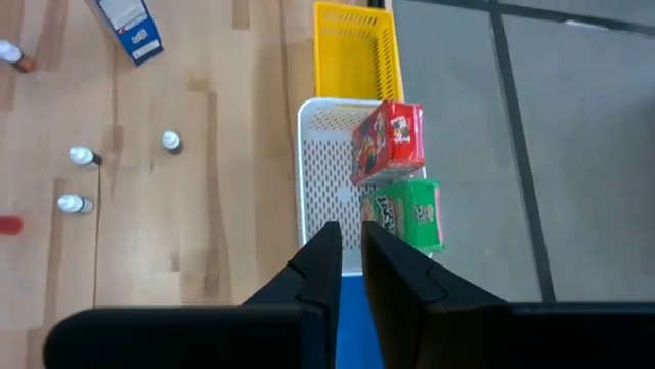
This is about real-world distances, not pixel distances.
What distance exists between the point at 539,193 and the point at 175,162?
1725 mm

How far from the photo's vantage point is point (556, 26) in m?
1.874

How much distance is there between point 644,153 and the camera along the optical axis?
1.848 meters

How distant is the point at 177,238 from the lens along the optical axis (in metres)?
0.389

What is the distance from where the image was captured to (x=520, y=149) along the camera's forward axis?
1.635 m

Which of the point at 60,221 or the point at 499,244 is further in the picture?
the point at 499,244

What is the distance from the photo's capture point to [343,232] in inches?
17.18

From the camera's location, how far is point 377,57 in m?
0.488

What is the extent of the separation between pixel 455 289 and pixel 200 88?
1.428 feet

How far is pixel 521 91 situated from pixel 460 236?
2.844ft

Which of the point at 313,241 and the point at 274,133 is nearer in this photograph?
the point at 313,241

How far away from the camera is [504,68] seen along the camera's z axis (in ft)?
5.622

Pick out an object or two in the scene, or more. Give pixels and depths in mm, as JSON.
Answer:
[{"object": "red-pink packet", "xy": [389, 142], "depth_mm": 344}, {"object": "blue bin", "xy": [352, 306], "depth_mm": 421}]

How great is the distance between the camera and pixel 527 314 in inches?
1.37

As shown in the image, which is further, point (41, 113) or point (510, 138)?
point (510, 138)

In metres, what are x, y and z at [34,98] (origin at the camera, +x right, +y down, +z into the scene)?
(-0.336, -0.095, 0.379)

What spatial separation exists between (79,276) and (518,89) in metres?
1.940

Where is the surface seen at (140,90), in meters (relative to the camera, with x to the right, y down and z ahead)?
(-0.230, -0.113, 0.411)
